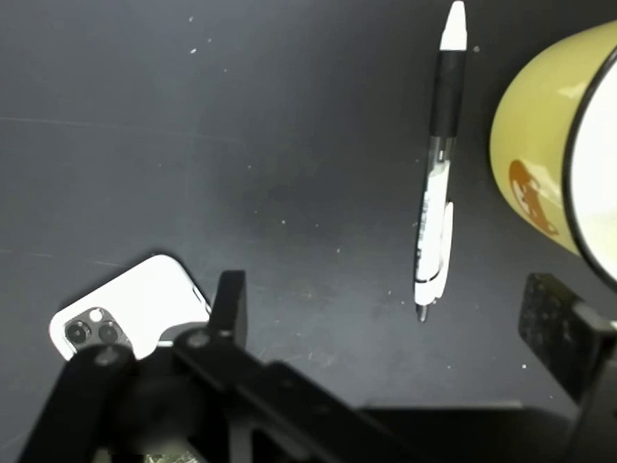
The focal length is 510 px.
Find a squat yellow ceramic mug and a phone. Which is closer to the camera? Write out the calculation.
Squat yellow ceramic mug: at (613, 134), depth ~ 14.0 cm
Phone: at (143, 307), depth ~ 24.8 cm
Comparison: 14.0 < 24.8
Closer to the camera: squat yellow ceramic mug
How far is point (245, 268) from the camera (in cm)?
24.7
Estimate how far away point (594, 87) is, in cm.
13.8
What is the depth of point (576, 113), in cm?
14.1
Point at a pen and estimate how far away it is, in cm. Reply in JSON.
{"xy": [436, 216], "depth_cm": 23.1}
